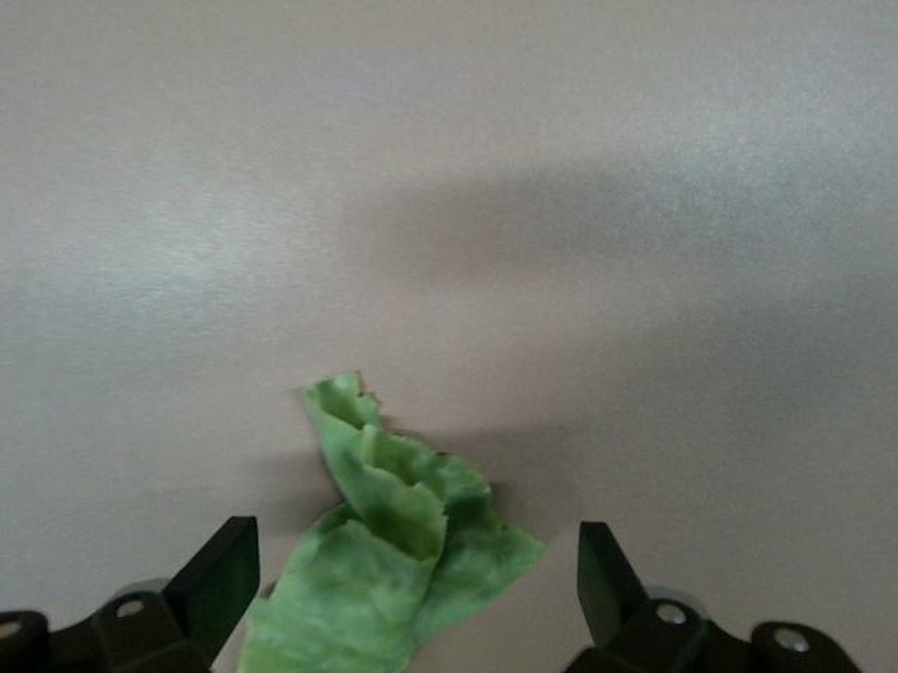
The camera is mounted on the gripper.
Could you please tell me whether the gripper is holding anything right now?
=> No, the gripper's jaws are open and not holding anything.
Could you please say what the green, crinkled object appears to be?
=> A piece of lettuce
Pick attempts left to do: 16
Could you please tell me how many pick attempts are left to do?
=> There are 16 pick attempts left to do.
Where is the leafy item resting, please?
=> On the plain greyish surface
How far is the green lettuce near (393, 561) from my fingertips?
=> 0.9 centimetres
